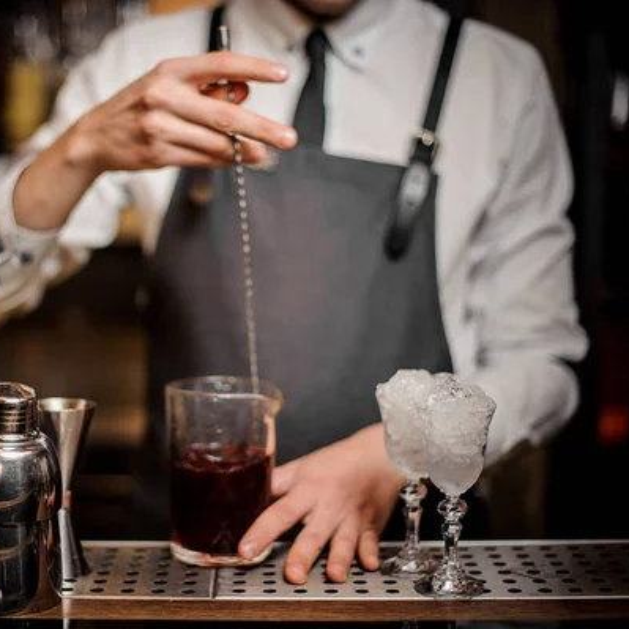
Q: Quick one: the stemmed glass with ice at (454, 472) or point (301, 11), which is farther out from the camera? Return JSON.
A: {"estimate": "point (301, 11)"}
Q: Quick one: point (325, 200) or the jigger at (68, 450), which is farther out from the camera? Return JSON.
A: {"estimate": "point (325, 200)"}
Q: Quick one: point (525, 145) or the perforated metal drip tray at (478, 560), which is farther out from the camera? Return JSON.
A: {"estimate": "point (525, 145)"}
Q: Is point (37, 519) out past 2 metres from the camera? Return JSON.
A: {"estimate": false}
